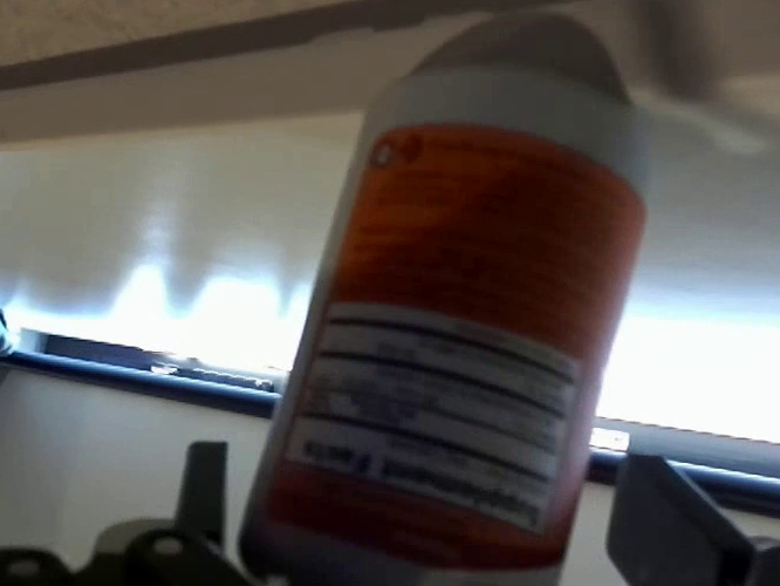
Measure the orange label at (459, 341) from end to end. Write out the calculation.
Actual size ≈ 6.7 cm
Edges: (406, 556), (512, 132)
Size in pixels = √((512 − 406)² + (556 − 132)²) = 437 px
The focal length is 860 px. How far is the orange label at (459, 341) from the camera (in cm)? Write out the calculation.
Depth = focal length × actual size / size in pixels = 860 × 6.7 / 437 = 13.2 cm
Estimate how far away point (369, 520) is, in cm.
13.0
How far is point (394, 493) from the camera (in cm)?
13.0
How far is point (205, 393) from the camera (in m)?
0.674
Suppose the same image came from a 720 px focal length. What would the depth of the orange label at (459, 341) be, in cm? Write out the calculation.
Depth = focal length × actual size / size in pixels = 720 × 6.7 / 437 = 11.0 cm
